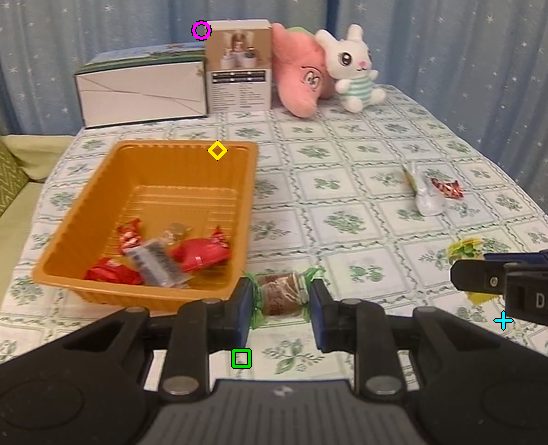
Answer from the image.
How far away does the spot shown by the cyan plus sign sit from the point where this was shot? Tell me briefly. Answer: It's roughly 0.321 meters from the lens.
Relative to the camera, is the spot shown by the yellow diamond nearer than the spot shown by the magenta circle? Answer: yes
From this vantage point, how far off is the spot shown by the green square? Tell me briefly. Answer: About 0.303 meters.
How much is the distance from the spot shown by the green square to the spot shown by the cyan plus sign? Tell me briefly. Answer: About 0.289 meters apart.
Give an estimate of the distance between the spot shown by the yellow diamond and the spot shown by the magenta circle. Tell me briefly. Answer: About 0.629 meters apart.
